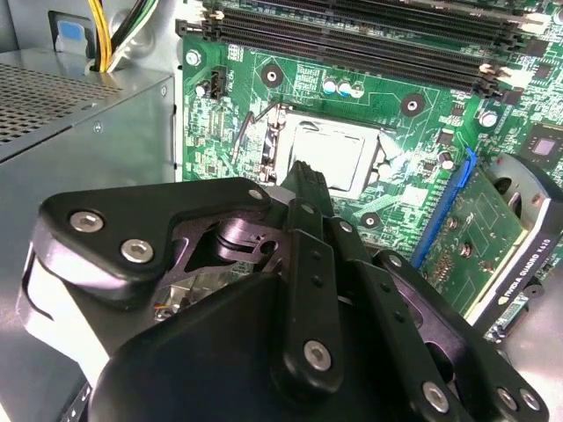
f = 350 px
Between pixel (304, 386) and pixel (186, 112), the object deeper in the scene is pixel (186, 112).
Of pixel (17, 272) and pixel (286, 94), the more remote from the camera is pixel (286, 94).
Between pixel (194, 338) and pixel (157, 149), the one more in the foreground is pixel (194, 338).
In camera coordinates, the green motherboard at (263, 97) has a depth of 19.2 centimetres.
